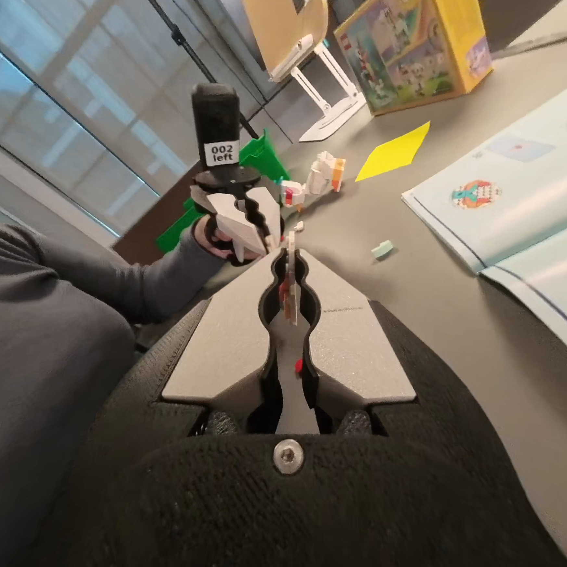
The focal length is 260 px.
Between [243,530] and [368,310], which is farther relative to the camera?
[368,310]

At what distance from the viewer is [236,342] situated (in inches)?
3.16

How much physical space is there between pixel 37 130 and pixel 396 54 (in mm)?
3555

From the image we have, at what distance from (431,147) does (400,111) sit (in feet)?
0.578

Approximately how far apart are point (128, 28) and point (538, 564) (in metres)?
3.401

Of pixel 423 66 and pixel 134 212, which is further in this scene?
pixel 134 212

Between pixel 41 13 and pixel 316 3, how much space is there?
3.147 meters

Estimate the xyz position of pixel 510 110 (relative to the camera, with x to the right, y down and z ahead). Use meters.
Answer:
(0.208, -0.158, 0.228)

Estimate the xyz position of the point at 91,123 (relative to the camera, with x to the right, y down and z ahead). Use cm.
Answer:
(-186.2, -156.8, 257.3)

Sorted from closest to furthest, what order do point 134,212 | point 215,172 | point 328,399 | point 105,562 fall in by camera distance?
point 105,562 < point 328,399 < point 215,172 < point 134,212

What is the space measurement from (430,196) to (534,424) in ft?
0.599

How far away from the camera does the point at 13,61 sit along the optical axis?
7.454 feet

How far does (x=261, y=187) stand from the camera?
0.919 ft

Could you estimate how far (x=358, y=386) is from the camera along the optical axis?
0.221 feet

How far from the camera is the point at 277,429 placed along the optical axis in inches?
7.13

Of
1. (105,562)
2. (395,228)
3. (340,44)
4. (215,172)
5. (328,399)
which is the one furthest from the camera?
(340,44)

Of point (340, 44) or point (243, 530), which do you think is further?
point (340, 44)

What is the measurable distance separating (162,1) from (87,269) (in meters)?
2.978

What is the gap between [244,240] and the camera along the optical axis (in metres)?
0.223

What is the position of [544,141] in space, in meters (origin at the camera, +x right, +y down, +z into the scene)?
(0.186, -0.101, 0.177)

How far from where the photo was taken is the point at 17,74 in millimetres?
2321

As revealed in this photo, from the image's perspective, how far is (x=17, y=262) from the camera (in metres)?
0.317

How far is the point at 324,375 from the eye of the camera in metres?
0.070
